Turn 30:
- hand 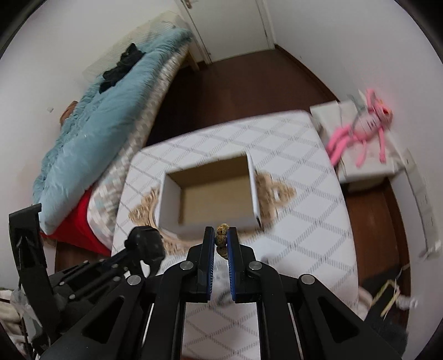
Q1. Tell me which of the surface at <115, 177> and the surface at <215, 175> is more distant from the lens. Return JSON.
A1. {"value": "surface at <115, 177>"}

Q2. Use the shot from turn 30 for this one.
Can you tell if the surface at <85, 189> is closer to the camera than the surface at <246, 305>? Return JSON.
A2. {"value": false}

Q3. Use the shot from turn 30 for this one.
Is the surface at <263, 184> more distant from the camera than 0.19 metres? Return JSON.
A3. {"value": true}

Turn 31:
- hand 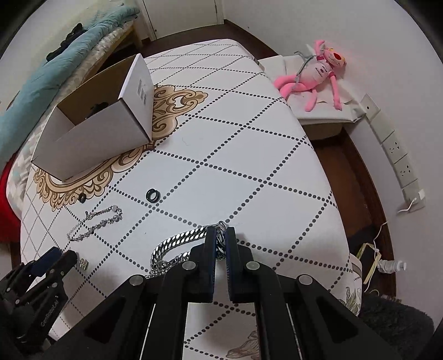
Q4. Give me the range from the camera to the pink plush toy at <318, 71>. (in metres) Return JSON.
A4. {"value_m": 0.458}

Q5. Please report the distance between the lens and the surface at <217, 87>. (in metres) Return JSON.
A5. {"value_m": 0.205}

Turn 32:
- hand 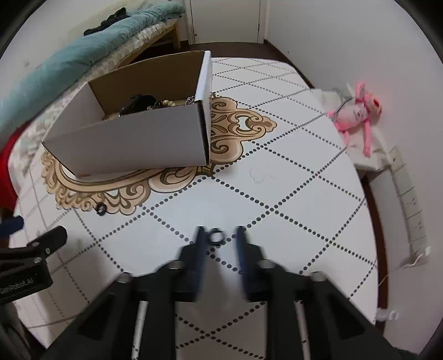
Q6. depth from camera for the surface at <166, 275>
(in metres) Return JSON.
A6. {"value_m": 0.069}

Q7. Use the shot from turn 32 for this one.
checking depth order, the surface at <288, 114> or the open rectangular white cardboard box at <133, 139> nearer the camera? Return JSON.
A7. {"value": "open rectangular white cardboard box at <133, 139>"}

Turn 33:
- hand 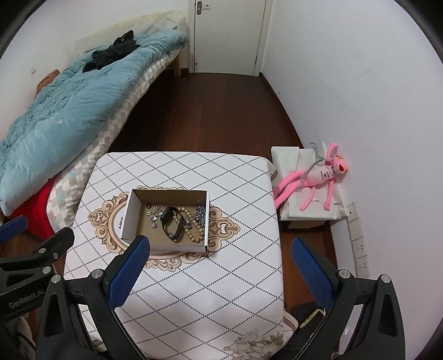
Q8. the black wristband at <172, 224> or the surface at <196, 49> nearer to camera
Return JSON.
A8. {"value": "black wristband at <172, 224>"}

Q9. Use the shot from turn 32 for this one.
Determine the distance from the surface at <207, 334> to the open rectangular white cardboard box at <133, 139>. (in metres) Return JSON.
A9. {"value_m": 0.161}

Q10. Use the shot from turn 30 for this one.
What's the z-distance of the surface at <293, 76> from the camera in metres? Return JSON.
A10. {"value_m": 1.170}

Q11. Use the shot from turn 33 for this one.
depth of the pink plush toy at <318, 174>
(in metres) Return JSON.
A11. {"value_m": 0.725}

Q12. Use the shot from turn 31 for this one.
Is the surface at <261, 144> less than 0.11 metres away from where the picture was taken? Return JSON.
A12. {"value": false}

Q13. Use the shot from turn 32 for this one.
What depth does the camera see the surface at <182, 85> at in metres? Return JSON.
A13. {"value_m": 0.188}

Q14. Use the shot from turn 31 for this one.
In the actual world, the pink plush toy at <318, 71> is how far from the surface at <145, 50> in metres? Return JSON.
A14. {"value_m": 1.748}

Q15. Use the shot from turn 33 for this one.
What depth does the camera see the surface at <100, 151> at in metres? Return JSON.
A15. {"value_m": 0.524}

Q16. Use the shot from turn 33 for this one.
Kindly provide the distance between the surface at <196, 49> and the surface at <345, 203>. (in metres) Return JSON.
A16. {"value_m": 2.176}

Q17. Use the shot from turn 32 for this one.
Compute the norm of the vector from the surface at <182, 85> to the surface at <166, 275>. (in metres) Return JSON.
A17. {"value_m": 0.211}

